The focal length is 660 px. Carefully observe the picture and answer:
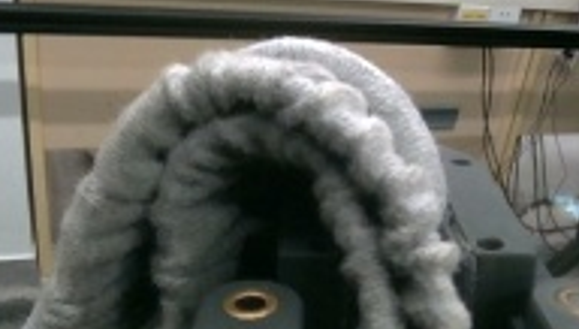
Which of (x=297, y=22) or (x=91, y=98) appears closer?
(x=297, y=22)

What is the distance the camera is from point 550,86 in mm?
1667

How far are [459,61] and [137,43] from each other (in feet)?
2.476

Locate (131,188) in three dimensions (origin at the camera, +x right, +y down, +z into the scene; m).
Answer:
(-0.020, 0.003, 0.083)

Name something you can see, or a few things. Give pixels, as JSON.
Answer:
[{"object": "folded grey cloth", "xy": [366, 125]}]

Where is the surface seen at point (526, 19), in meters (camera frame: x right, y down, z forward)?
(0.572, -0.350, 1.560)

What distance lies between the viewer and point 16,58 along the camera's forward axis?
1238 millimetres

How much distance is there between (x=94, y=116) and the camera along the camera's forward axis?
1.375m

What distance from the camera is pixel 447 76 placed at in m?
1.578

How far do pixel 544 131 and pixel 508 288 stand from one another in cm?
179.4

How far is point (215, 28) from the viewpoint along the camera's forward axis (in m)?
1.028

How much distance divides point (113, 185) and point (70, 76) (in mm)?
1314

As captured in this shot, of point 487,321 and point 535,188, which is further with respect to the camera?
point 535,188

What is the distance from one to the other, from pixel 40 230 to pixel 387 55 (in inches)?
34.03

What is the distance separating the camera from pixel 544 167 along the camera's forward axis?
1.833 meters

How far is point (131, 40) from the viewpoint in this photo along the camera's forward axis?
131.9cm

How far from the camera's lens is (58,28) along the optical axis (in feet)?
3.114
